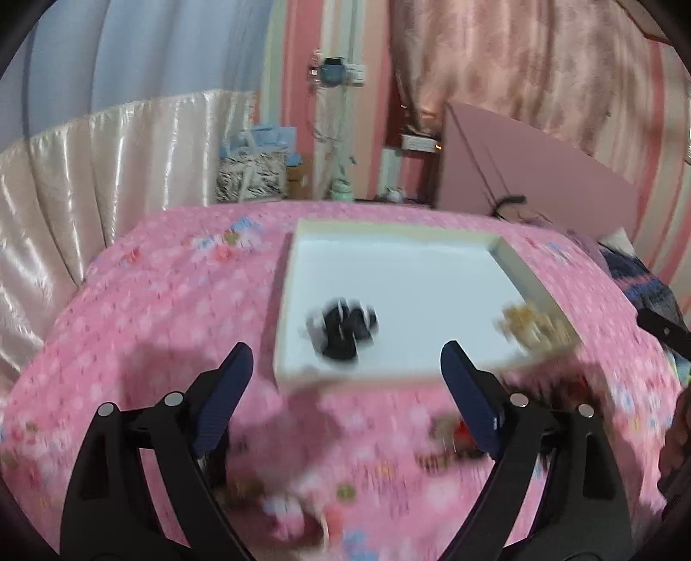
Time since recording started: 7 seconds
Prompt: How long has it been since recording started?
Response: It has been 7 seconds since recording started.

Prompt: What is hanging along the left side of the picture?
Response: A blue and cream curtain

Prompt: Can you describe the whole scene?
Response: A gripper is held over a bed covered in pink floral fabric. A shallow white tray on the bed holds a dark bunched item and a beige one, with other small items lying around it. Behind the bed are curtains and a striped wall.

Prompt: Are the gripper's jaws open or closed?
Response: The gripper's jaws are open.

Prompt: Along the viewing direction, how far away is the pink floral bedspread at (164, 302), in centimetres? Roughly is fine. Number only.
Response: 25

